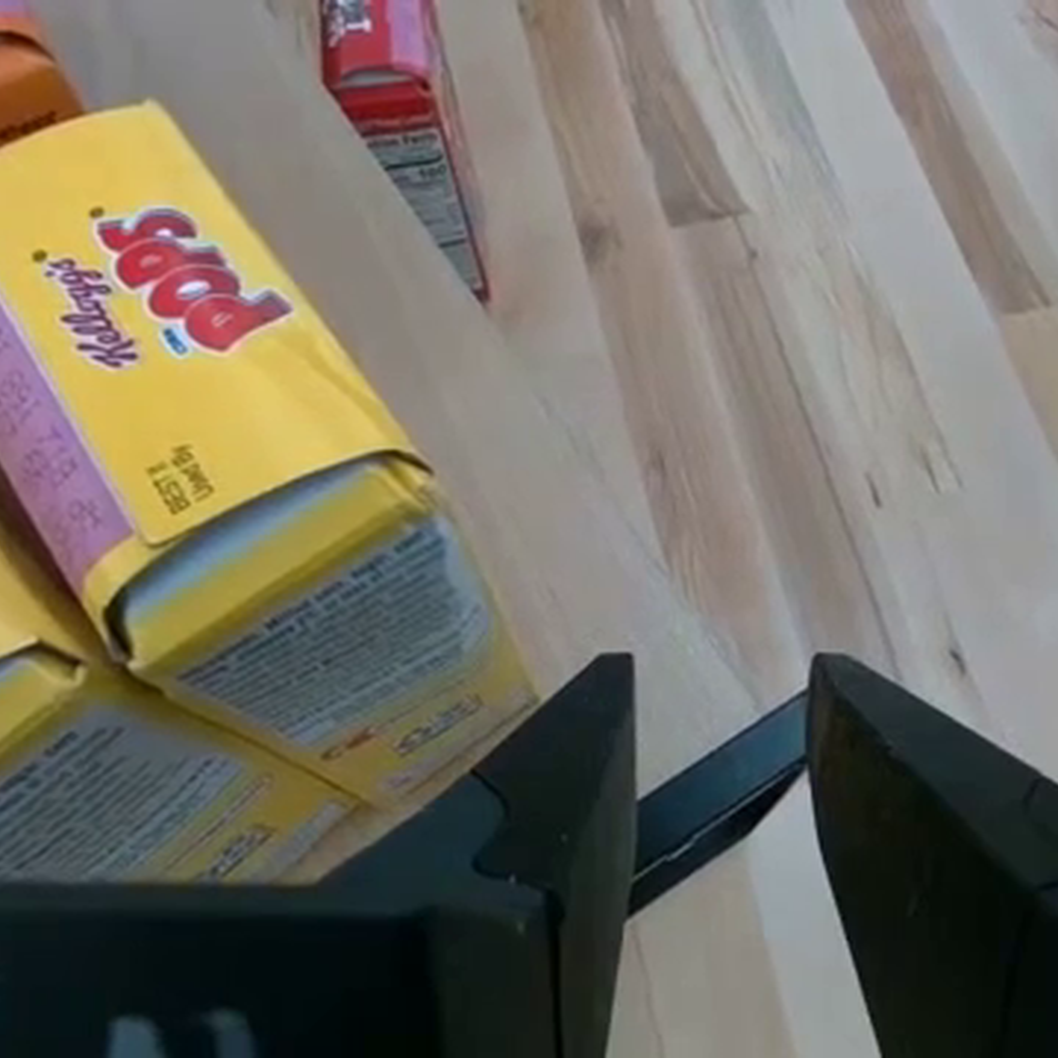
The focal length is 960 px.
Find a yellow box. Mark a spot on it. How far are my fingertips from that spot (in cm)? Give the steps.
Where the fingertips would meet: pixel (729, 700), depth ≈ 10.9 cm
Yellow box: pixel (221, 480), depth ≈ 9.8 cm
Forward = object depth - fingertip depth = 9.8 - 10.9 = -1.1 cm
Right of the fingertips ≈ -5.3 cm
Down from the fingertips ≈ -2.4 cm
Total distance = sqrt(forward^2 + right^2 + down^2) = sqrt((-1.1)^2 + (-5.3)^2 + (-2.4)^2) = 5.9 cm
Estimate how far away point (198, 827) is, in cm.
14.6
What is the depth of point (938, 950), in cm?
7.0
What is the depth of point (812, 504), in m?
0.405
